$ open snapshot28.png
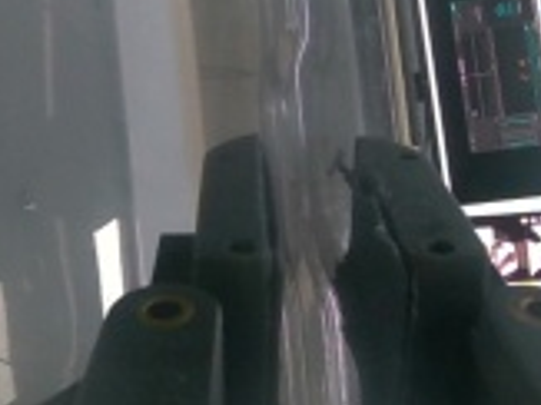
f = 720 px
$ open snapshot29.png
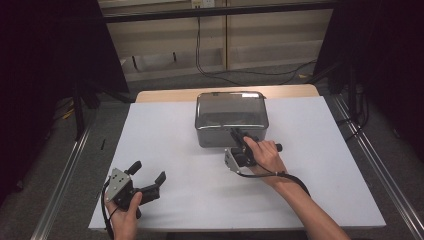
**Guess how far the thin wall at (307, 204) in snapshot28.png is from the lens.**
3.6 inches.

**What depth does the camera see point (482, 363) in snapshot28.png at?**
2.8 inches.

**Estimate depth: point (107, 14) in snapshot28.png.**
11.2 inches.

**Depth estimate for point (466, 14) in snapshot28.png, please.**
66.4 inches.

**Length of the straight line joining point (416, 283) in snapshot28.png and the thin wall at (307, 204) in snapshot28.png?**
0.8 inches.

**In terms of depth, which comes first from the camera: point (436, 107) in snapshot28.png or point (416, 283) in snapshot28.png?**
Point (416, 283) in snapshot28.png.

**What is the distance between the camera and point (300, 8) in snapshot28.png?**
3.6 inches.

